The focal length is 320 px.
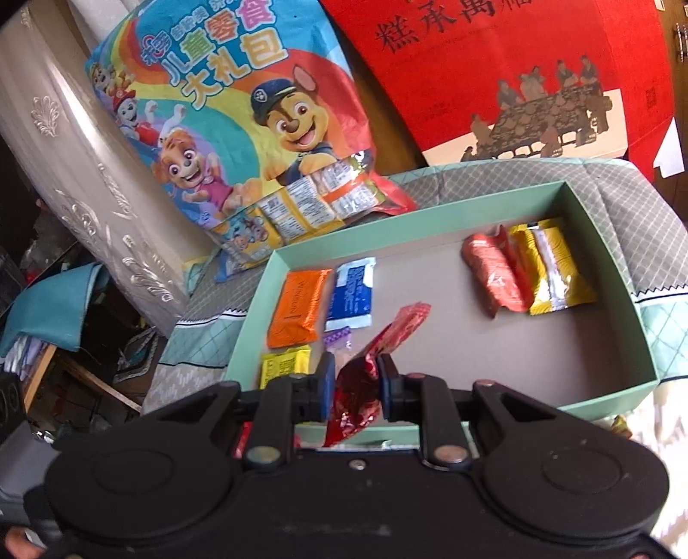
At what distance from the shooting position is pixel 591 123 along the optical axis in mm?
339

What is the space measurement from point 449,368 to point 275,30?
43.3 cm

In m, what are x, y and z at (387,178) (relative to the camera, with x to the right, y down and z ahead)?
(0.050, -0.171, 0.499)

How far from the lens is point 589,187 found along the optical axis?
31.6 cm

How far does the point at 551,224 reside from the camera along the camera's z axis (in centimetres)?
29.6

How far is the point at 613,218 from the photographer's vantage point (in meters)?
0.278

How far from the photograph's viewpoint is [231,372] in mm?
307

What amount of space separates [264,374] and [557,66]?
541 millimetres

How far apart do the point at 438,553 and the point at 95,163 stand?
0.705 m

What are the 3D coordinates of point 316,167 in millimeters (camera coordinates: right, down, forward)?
(-54, -157, 409)

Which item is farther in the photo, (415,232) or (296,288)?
(296,288)

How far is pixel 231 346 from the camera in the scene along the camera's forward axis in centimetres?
41.1

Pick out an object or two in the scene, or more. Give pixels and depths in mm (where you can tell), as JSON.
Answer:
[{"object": "padded headboard", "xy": [78, 181]}, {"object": "mint-green box", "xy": [430, 207]}, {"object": "red gift box", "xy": [516, 73], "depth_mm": 319}, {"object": "shiny red packet", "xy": [374, 370]}, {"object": "cartoon-dog snack bag", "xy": [250, 129], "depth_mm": 405}]

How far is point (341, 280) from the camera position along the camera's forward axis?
0.380 metres

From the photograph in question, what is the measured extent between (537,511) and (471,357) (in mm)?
242

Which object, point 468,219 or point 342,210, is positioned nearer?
point 468,219

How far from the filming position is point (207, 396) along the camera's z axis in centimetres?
8.1

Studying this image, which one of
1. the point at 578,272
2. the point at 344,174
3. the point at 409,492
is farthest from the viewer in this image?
the point at 344,174
